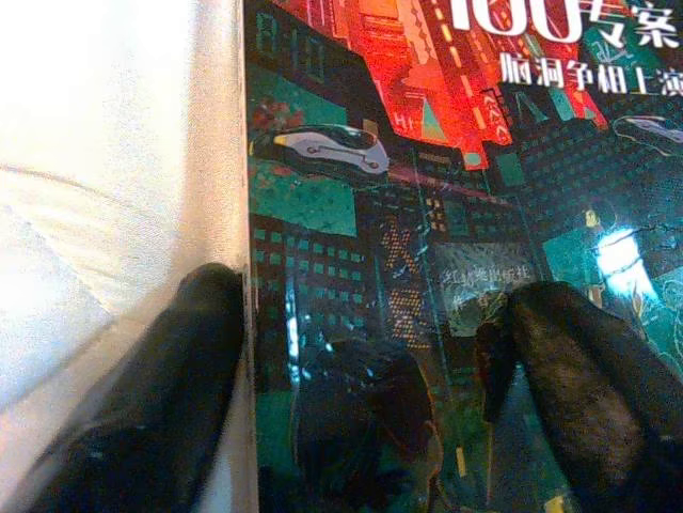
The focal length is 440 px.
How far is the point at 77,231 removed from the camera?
0.299ft

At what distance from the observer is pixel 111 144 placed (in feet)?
0.324

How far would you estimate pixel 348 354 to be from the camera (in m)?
0.083

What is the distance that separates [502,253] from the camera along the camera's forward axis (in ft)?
0.331

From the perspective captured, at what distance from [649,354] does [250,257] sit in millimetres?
68

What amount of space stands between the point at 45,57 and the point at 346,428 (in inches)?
4.21

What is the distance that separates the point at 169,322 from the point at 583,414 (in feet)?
0.222

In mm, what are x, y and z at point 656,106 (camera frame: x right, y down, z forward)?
(90, -44, 124)

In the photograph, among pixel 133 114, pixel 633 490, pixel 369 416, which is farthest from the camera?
pixel 133 114

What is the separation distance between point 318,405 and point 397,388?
1.6cm

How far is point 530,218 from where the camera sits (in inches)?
4.19

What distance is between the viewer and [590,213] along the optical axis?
111 millimetres

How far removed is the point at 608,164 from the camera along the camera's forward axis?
0.381ft

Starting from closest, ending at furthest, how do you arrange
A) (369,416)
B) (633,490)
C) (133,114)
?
1. (633,490)
2. (369,416)
3. (133,114)

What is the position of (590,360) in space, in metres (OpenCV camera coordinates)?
(0.039, 0.016, 0.069)

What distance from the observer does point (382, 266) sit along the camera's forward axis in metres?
0.091

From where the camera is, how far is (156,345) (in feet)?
0.218

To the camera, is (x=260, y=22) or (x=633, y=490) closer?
(x=633, y=490)

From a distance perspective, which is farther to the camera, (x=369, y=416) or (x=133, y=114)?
(x=133, y=114)

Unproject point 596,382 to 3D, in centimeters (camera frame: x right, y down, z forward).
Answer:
(3.9, 1.9, 6.7)

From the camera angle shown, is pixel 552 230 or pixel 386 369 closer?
pixel 386 369

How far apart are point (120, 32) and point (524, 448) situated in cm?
13.4

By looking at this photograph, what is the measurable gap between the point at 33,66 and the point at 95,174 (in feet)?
0.100
